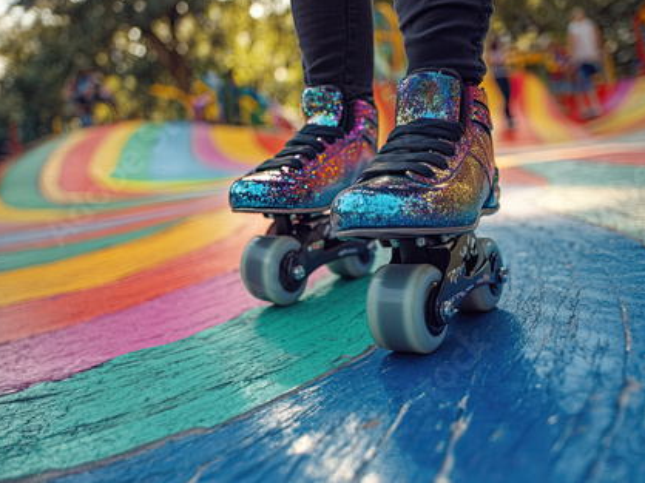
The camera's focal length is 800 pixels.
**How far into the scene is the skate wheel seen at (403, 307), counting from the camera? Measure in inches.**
roughly 23.6 inches

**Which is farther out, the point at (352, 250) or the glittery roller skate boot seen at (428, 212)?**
the point at (352, 250)

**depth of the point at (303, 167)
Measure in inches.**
roughly 27.8 inches

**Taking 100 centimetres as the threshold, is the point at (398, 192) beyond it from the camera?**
no

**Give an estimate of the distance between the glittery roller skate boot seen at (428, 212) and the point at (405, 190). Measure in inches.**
roughly 0.9 inches

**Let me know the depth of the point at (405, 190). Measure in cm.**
roughly 60.6 centimetres

